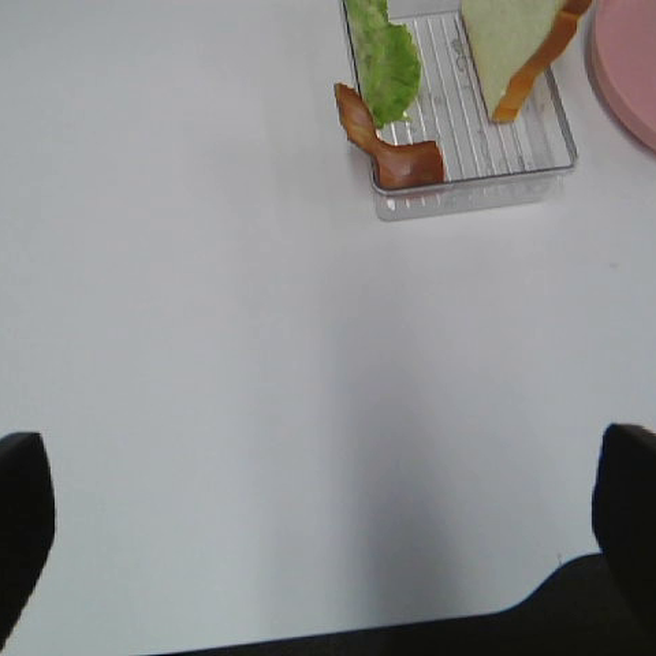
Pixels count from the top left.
gap fingertips the lettuce seen at (383,62)	16.7 in
